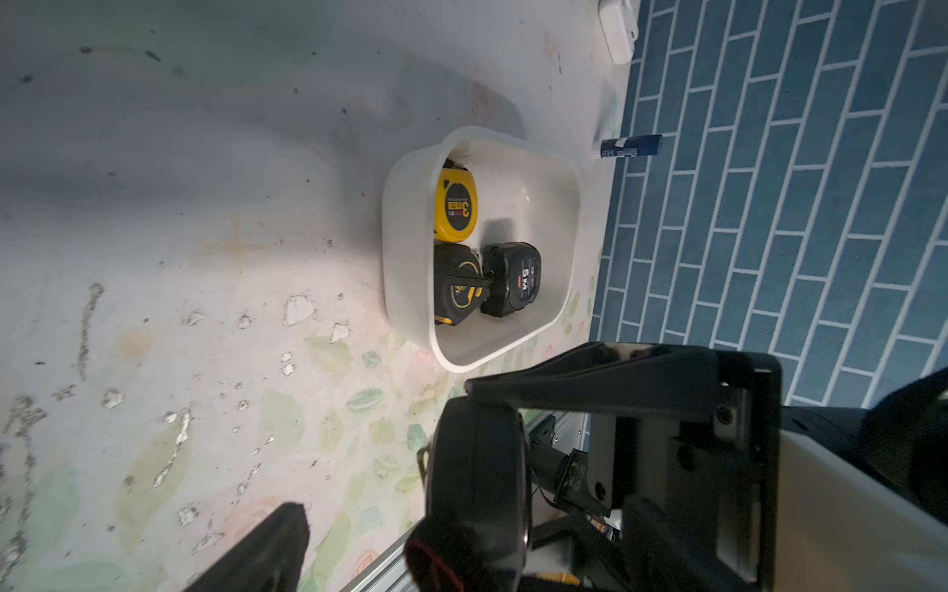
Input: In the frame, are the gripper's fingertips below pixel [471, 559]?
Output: No.
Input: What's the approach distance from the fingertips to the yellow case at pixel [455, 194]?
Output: The forward distance from the fingertips along the gripper's pointing direction to the yellow case at pixel [455, 194] is 8.4 inches.
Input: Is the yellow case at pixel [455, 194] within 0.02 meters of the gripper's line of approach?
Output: No
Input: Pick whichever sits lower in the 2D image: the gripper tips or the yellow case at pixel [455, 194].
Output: The gripper tips are lower in the 2D image.
